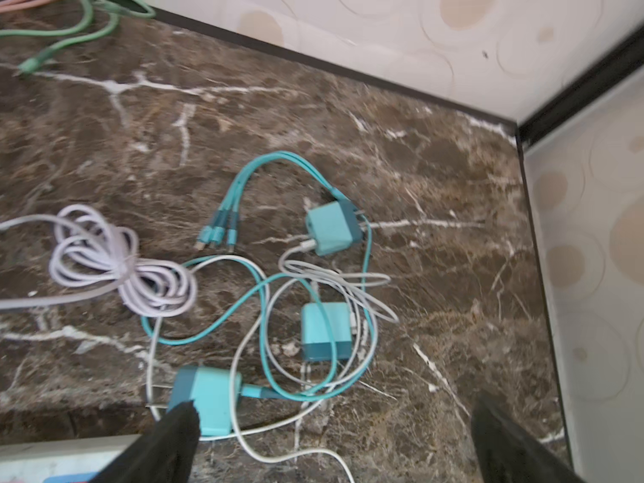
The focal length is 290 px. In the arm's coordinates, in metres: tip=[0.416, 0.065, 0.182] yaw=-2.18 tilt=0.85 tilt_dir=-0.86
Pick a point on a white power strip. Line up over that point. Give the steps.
White power strip: at (19, 477)
Where the gripper would land: (283, 386)
Offset right in the image: about -0.152 m
Offset up in the image: about -0.043 m
Image right, in the arm's axes = (cos(yaw), sin(yaw)) = (cos(-2.18), sin(-2.18)) = (-0.572, -0.820)
Image up, in the arm's axes = (-sin(yaw), cos(yaw)) = (0.820, -0.572)
Move = offset right * image right + offset up * image up = -0.152 * (-0.572, -0.820) + (-0.043) * (0.820, -0.572) = (0.052, 0.149) m
New position = tip + move = (0.416, 0.065) + (0.052, 0.149) = (0.468, 0.214) m
Distance to move = sqrt(0.052^2 + 0.149^2) = 0.158 m
Lined up before the move (within 0.02 m)? 0.158 >= 0.02, so no
